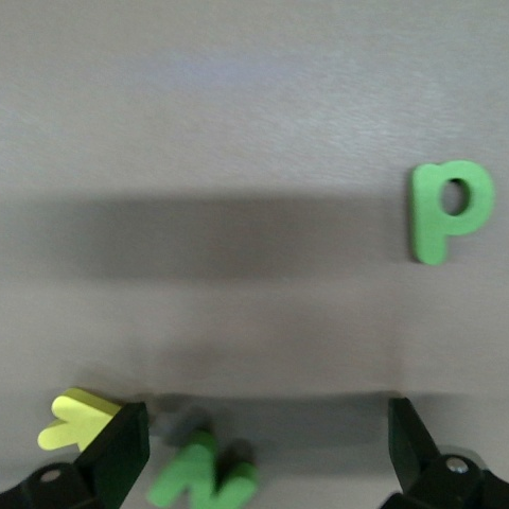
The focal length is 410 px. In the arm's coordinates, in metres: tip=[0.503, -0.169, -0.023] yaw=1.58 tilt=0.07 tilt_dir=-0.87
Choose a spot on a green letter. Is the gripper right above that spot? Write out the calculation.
Green letter: at (205, 475)
Spot straight below the gripper: (269, 405)
Offset right in the image ~ -0.020 m
Offset up in the image ~ -0.014 m
Image right, in the arm's axes = (cos(yaw), sin(yaw)) = (cos(1.58), sin(1.58)) = (-0.009, 1.000)
Image up, in the arm's axes = (-sin(yaw), cos(yaw)) = (-1.000, -0.009)
Move = offset right * image right + offset up * image up = -0.020 * (-0.009, 1.000) + (-0.014) * (-1.000, -0.009) = (0.014, -0.020) m
Goal = tip + move = (0.503, -0.169) + (0.014, -0.020) = (0.517, -0.189) m
Length of the move = sqrt(0.014**2 + (-0.020)**2) = 0.024 m
Lined up (within 0.02 m)? 0.024 >= 0.02, so no
